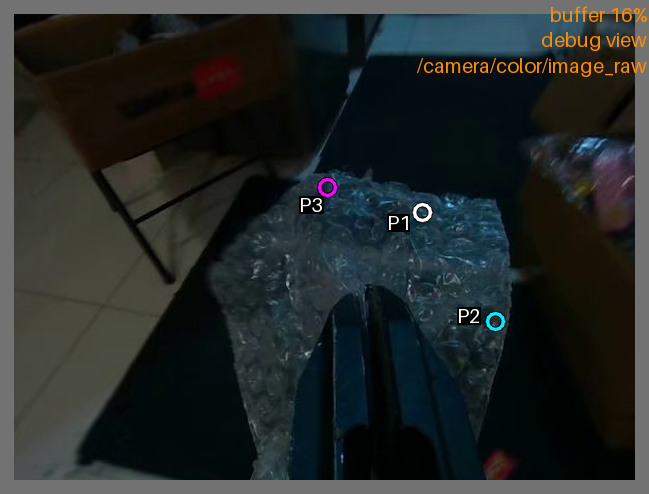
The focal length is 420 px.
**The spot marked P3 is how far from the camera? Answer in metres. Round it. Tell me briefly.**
Somewhere near 0.14 m.

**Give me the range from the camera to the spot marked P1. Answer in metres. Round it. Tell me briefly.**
It's roughly 0.14 m from the lens.

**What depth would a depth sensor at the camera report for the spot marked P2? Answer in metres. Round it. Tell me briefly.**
Close to 0.12 m.

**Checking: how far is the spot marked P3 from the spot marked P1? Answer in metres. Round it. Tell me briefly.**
I'd say 0.03 m.

